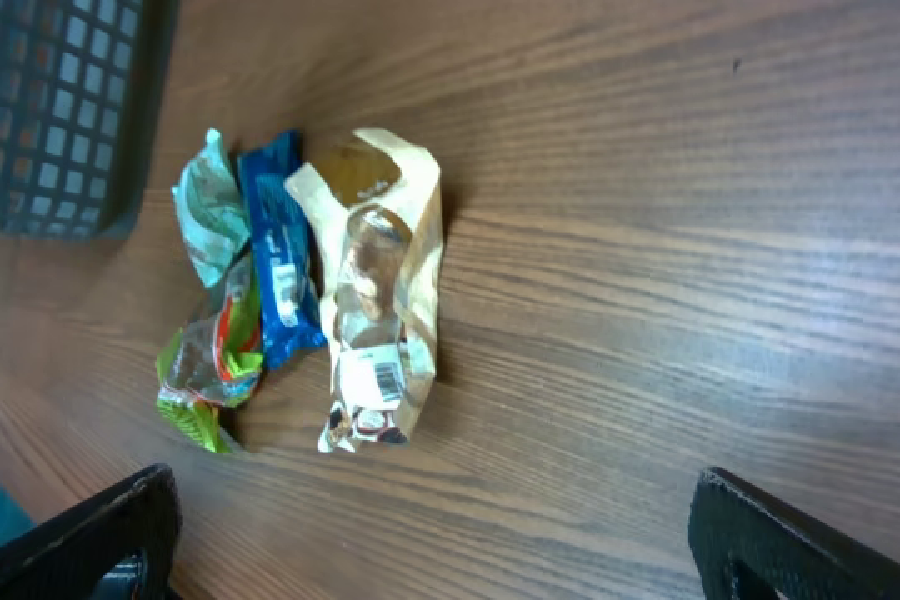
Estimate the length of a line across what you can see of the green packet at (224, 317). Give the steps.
Actual span ≈ 15.1 cm
Edge pixels: (185, 433), (246, 255)
Span in the image = √((246 − 185)² + (433 − 255)²) = 188 px
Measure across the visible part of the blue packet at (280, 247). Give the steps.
Actual span ≈ 17.0 cm
Edge pixels: (267, 145), (294, 351)
Span in the image = √((294 − 267)² + (351 − 145)²) = 208 px
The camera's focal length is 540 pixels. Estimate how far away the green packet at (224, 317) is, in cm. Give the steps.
Distance = focal length × actual span / span in the image = 540 × 15.1 / 188 = 43.4 cm
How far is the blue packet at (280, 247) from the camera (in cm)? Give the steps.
Distance = focal length × actual span / span in the image = 540 × 17.0 / 208 = 44.1 cm
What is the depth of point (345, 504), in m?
0.387
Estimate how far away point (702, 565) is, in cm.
9.1
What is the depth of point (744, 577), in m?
0.081
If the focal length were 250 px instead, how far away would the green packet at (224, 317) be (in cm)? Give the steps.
Distance = focal length × actual span / span in the image = 250 × 15.1 / 188 = 20.1 cm
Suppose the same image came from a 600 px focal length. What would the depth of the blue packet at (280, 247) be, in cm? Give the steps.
Distance = focal length × actual span / span in the image = 600 × 17.0 / 208 = 49.0 cm
